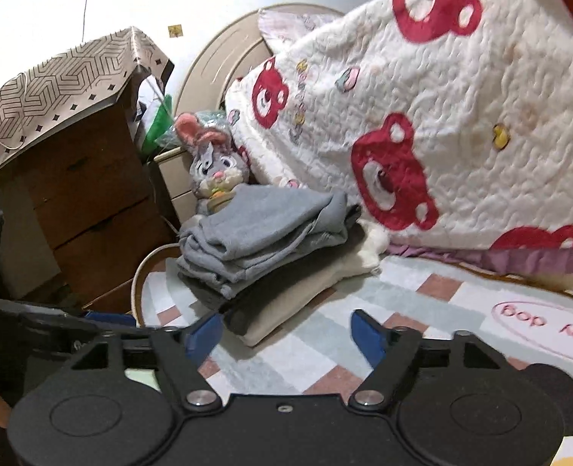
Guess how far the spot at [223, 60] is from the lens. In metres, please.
about 1.239 metres
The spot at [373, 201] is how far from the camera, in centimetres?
about 63.2 centimetres
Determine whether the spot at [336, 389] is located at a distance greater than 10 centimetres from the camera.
yes
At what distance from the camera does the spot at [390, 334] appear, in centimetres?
about 9.1 centimetres
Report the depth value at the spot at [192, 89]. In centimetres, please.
about 119.2 centimetres
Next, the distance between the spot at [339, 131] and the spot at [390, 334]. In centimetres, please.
about 61.2 centimetres
